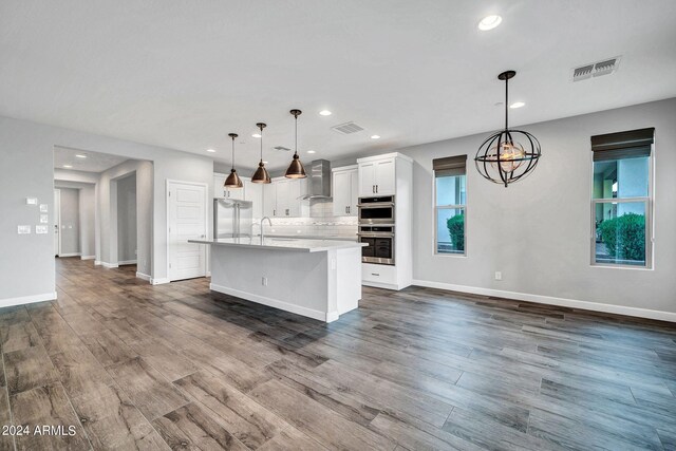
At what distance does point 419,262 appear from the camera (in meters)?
5.68

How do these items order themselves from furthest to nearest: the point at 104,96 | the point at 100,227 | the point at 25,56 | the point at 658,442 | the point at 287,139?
the point at 100,227 → the point at 287,139 → the point at 104,96 → the point at 25,56 → the point at 658,442

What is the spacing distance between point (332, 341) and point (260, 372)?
85cm

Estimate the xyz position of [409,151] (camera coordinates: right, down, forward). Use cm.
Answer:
(141, -146, 584)

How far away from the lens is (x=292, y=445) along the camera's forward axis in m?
1.63

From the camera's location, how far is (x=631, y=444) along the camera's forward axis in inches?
65.1

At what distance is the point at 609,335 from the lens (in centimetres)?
319

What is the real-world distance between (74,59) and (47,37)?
1.12ft

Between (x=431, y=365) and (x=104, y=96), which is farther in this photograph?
(x=104, y=96)

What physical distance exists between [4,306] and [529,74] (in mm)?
7304

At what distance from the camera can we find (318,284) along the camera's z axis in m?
3.69

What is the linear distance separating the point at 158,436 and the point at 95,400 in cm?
72

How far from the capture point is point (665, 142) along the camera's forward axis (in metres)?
3.67

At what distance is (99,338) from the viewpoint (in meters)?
3.09

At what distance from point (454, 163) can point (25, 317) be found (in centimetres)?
662

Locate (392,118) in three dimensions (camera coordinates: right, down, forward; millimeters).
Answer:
(785, -1540, 4262)

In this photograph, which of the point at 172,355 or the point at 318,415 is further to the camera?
the point at 172,355

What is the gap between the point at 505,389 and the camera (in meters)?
2.18

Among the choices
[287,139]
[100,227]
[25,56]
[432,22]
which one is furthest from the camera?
[100,227]

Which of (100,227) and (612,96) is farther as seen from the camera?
(100,227)

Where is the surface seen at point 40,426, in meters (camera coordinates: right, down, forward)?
(-1.78, 1.20, 1.77)

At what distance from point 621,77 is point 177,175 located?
703 cm

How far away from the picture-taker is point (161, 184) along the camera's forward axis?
592 cm
